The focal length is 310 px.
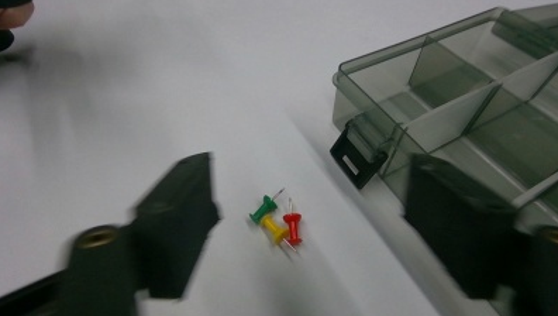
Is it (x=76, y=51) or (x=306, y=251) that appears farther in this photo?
(x=76, y=51)

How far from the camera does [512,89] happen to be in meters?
0.166

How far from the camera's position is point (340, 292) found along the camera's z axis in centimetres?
13.2

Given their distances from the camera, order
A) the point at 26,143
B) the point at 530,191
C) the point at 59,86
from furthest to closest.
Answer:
the point at 59,86, the point at 26,143, the point at 530,191

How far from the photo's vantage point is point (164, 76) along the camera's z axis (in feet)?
0.726

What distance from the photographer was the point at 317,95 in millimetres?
206

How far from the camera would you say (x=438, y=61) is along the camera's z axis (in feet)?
0.567

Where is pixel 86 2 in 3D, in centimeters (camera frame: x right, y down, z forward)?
(-18.1, -14.7, 28.8)

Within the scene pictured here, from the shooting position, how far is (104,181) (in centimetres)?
17.0

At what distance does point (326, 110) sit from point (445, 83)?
0.234ft

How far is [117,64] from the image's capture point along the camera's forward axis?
231 mm

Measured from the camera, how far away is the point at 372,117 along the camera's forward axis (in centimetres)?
14.2

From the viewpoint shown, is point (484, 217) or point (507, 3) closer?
point (484, 217)

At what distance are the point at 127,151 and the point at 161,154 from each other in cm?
2.1

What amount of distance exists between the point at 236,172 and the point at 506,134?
0.471 feet

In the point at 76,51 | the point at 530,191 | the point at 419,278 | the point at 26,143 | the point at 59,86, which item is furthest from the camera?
the point at 76,51

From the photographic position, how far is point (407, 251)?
0.142 meters

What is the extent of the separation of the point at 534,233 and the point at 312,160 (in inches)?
4.66

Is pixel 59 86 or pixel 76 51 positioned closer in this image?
pixel 59 86

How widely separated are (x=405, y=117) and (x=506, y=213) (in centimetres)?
13.7

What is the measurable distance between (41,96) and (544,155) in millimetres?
301

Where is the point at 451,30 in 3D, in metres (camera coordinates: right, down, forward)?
(0.105, -0.077, 0.182)

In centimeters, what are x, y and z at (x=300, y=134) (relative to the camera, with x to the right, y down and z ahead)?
(1.3, -1.4, 18.6)
